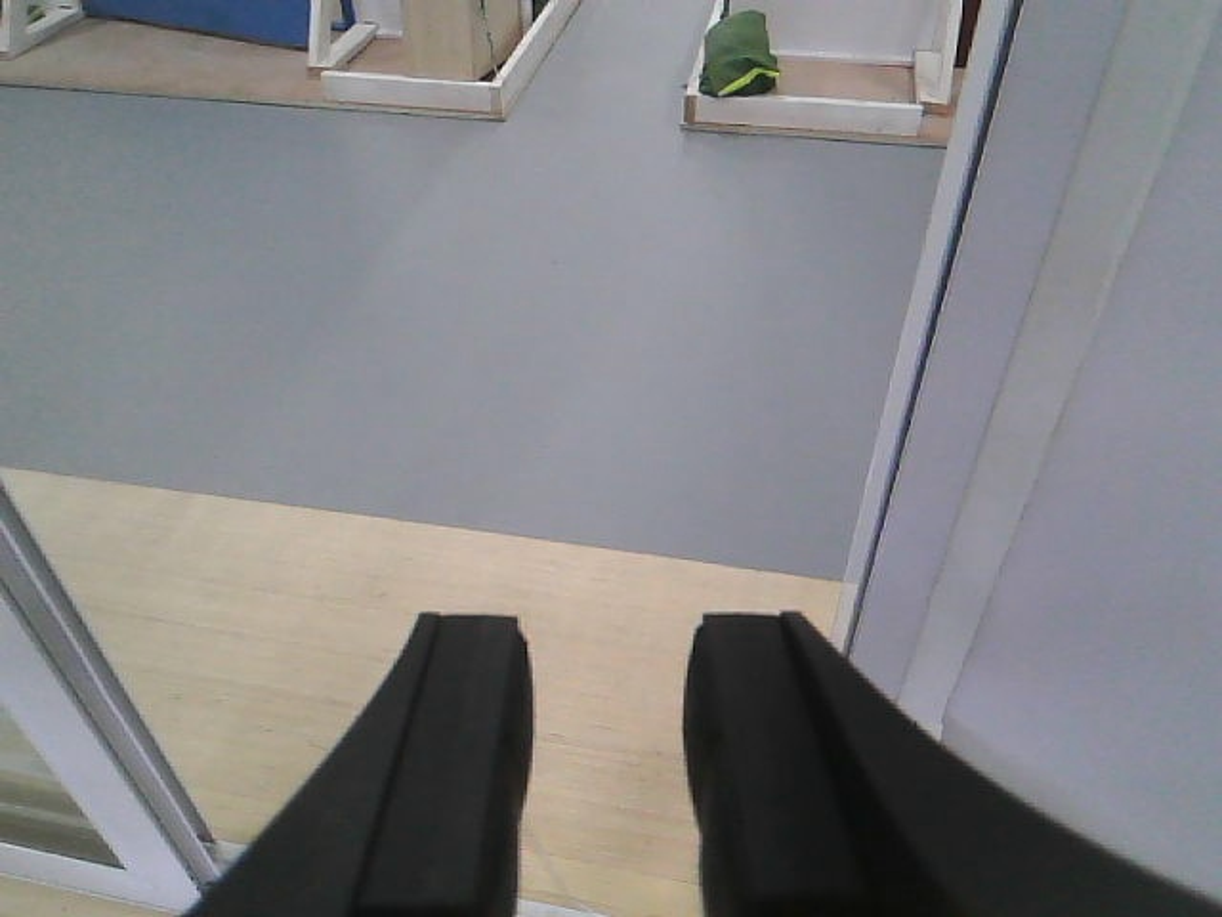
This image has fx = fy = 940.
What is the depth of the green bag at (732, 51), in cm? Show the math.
Real span ≈ 19.4 cm
Edges: (706, 48), (774, 56)
Span in pixels = √((774 - 706)² + (56 - 48)²) = 68 px
Depth = focal length × real span / span in pixels = 940 × 19.4 / 68 = 268.2 cm
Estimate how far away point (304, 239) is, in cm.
217.6
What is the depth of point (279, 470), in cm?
158.6
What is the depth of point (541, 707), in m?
1.218
